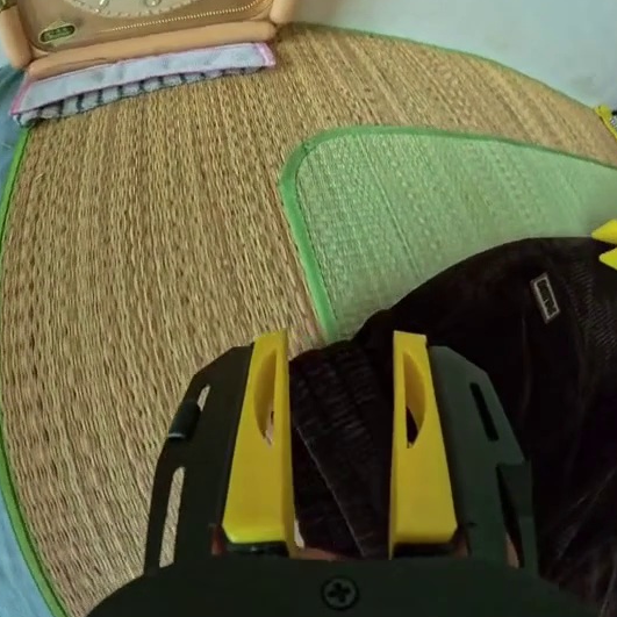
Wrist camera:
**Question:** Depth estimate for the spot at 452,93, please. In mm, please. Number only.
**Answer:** 406

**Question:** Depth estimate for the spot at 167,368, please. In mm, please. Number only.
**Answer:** 208

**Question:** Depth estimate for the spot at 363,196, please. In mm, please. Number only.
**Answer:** 293

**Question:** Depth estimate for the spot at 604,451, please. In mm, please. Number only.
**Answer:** 214

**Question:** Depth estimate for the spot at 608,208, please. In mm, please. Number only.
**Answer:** 420

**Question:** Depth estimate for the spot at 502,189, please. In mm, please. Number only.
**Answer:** 345

